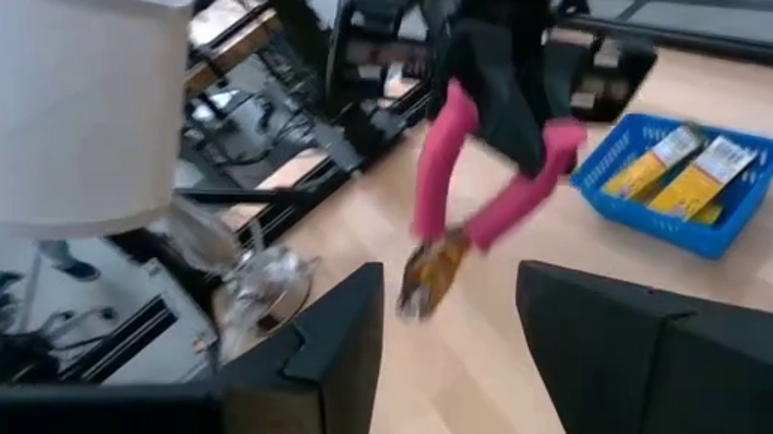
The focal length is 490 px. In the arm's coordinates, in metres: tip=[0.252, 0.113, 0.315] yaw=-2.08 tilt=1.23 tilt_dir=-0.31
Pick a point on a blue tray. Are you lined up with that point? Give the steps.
Blue tray: pixel (701, 235)
Spot straight below the gripper: below the picture
Error right in the picture ~ 0.103 m
Error up in the picture ~ 0.217 m
Picture right, in the arm's axes = (cos(yaw), sin(yaw)) = (cos(-2.08), sin(-2.08)) = (-0.487, -0.873)
Picture up, in the arm's axes = (-sin(yaw), cos(yaw)) = (0.873, -0.487)
Move = error right * picture right + error up * picture up = 0.103 * (-0.487, -0.873) + 0.217 * (0.873, -0.487) = (0.139, -0.196) m
Goal = tip + move = (0.252, 0.113) + (0.139, -0.196) = (0.391, -0.083) m
Length of the move = sqrt(0.139**2 + (-0.196)**2) = 0.240 m
Lined up (within 0.02 m)? 0.240 >= 0.02, so no
